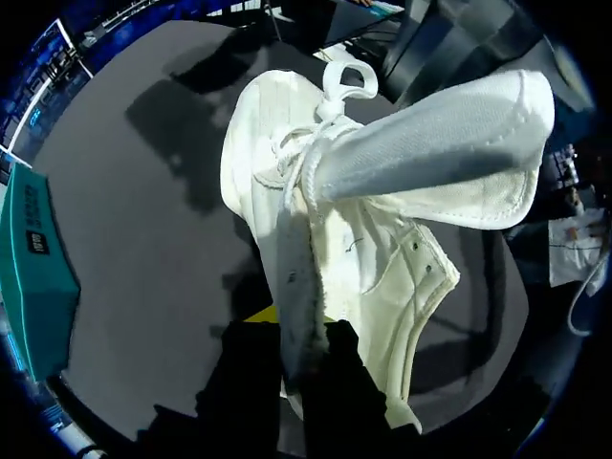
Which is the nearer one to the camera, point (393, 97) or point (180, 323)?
point (180, 323)

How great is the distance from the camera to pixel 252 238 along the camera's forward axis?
0.747ft

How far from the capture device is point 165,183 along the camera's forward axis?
0.22 m

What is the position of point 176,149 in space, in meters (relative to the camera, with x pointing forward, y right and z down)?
(0.232, -0.174, -0.112)

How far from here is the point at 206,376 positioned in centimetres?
19.0

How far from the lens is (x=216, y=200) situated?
0.752 ft

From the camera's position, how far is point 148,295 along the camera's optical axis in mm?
198

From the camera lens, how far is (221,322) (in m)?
0.21

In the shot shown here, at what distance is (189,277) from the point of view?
21.0cm

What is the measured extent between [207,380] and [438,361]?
36.3 centimetres

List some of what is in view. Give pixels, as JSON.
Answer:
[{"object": "shoe", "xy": [382, 259]}]

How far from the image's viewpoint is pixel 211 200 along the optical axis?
0.750 feet

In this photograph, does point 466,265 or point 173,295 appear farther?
point 466,265

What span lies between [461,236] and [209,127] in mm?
439

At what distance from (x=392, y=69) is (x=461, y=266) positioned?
64.6 cm

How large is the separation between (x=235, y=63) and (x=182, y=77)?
107 mm

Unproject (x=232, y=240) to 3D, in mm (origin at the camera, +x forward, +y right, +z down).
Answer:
(225, -77, 13)

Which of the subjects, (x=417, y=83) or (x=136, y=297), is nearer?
(x=136, y=297)
